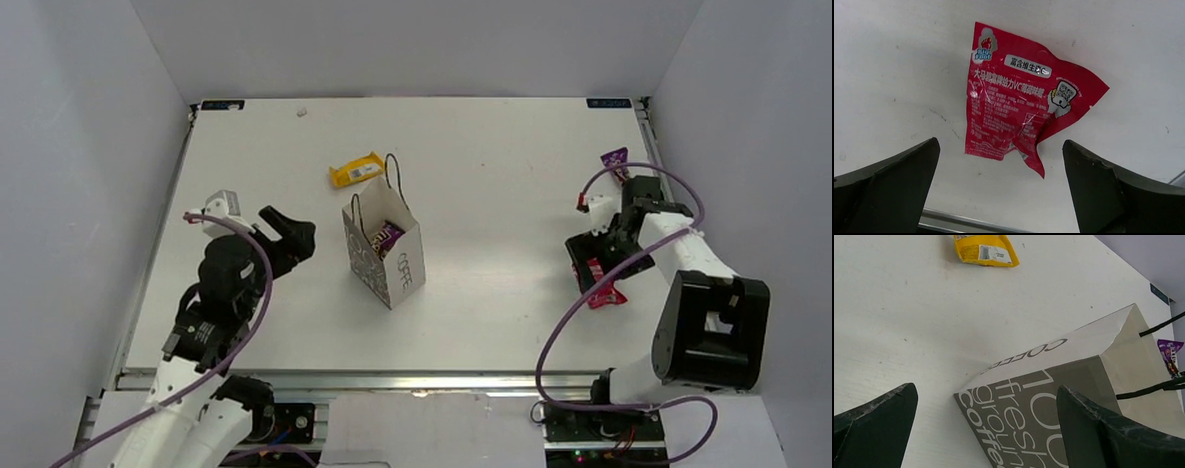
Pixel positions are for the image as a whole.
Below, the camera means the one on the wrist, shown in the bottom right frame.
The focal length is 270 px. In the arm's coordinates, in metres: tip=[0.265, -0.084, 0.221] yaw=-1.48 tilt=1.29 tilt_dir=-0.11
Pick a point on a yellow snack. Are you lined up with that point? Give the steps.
Yellow snack: at (984, 251)
Going straight down, the gripper lands at: (887, 422)
Gap right in the image ≈ 0.097 m
Gap up in the image ≈ 0.265 m
Image right, in the arm's axes = (cos(yaw), sin(yaw)) = (cos(-1.48), sin(-1.48)) = (0.091, -0.996)
Image up, in the arm's axes = (-sin(yaw), cos(yaw)) = (0.996, 0.091)
Move = gap right × image right + gap up × image up = 0.097 × (0.091, -0.996) + 0.265 × (0.996, 0.091) = (0.273, -0.072) m
New position = tip + move = (0.265, -0.084) + (0.273, -0.072) = (0.538, -0.156) m
Length of the move = √(0.273² + (-0.072)²) = 0.282 m
Lined up (within 0.02 m)? 0.282 ≥ 0.02, so no
